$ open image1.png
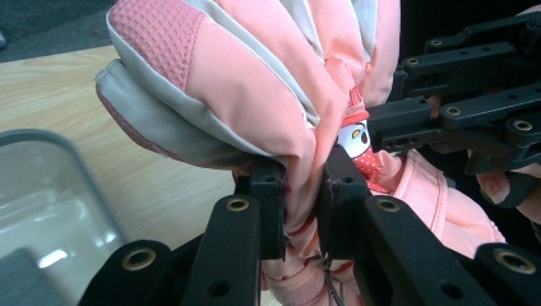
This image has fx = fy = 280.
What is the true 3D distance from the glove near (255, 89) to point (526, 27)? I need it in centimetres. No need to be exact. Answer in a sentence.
My estimate is 15 cm.

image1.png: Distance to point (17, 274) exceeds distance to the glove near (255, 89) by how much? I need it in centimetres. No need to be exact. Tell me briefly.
Roughly 15 cm.

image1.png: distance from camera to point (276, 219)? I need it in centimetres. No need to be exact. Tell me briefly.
About 8 cm.

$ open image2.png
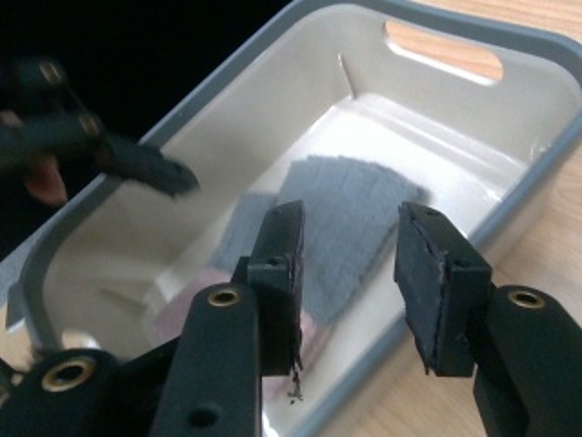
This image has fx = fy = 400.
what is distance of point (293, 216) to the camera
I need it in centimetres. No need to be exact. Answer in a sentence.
Point (293, 216) sits about 10 cm away.

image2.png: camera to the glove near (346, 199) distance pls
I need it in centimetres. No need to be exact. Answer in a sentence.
That's 25 cm.

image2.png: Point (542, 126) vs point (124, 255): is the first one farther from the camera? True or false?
false

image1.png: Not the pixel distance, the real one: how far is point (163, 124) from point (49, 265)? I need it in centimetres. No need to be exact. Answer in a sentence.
They're about 26 cm apart.

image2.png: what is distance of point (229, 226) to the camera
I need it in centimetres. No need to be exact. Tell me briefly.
About 27 cm from the camera.

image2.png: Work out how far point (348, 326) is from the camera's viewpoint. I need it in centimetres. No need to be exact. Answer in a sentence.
The depth is 23 cm.

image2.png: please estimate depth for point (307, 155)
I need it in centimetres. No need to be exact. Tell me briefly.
Roughly 30 cm.

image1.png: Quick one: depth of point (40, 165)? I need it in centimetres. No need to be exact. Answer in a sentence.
Its depth is about 25 cm.

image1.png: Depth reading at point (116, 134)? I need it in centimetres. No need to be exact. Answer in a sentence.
I'd say 34 cm.

